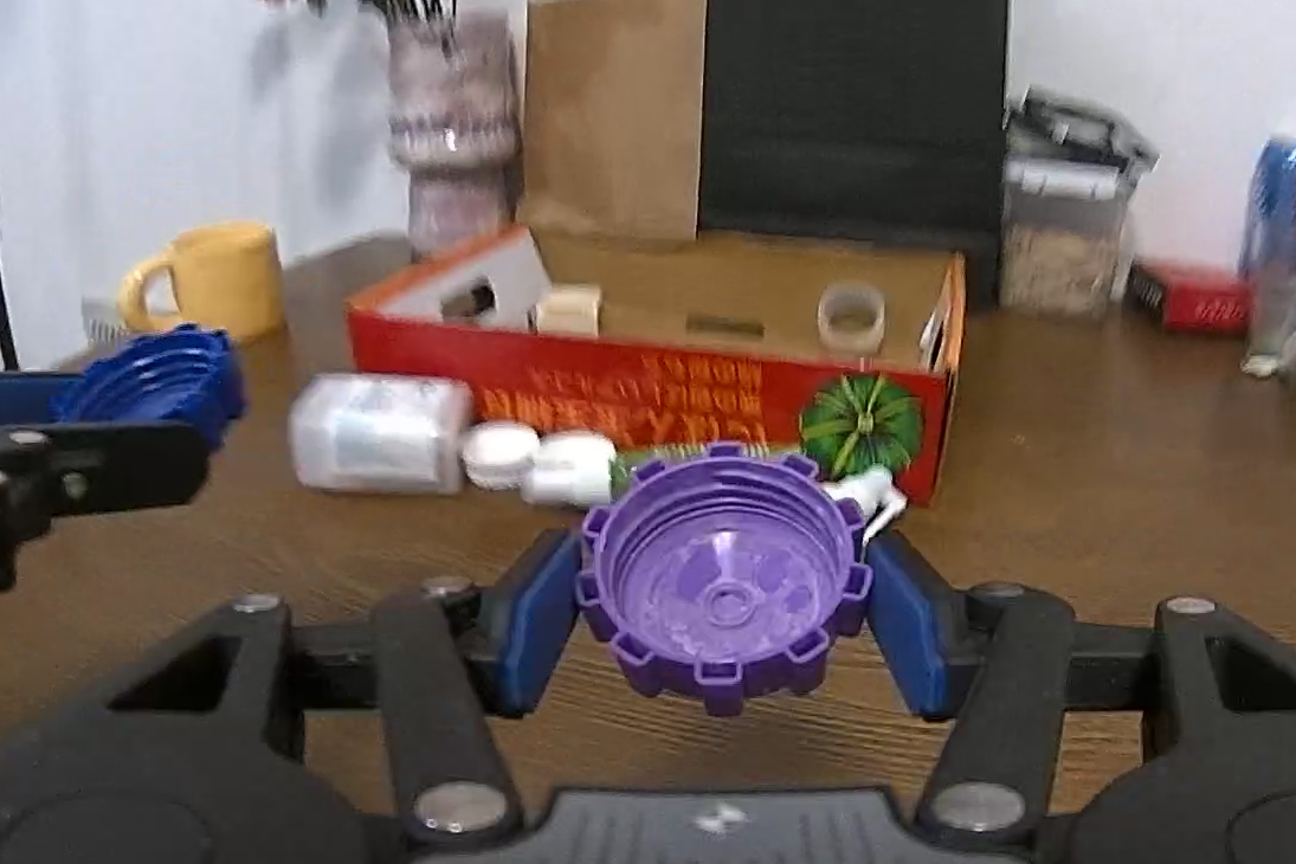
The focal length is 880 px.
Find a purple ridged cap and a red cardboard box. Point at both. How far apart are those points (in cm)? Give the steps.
Purple ridged cap: at (724, 573), depth ≈ 14.8 cm
Red cardboard box: at (711, 381), depth ≈ 42.1 cm
Offset in the image plane ≈ 2.2 cm
Depth offset = 42.1 - 14.8 = 27.3 cm
Distance = √(offset in the image plane² + depth offset²) = √(2.2² + 27.3²) = 27.4 cm
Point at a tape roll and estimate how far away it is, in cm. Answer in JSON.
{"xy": [850, 316], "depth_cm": 62.3}
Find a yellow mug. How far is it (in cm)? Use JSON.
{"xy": [225, 269], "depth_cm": 60.0}
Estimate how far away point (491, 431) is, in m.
0.445
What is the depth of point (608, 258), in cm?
66.3
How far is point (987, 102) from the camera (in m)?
0.654
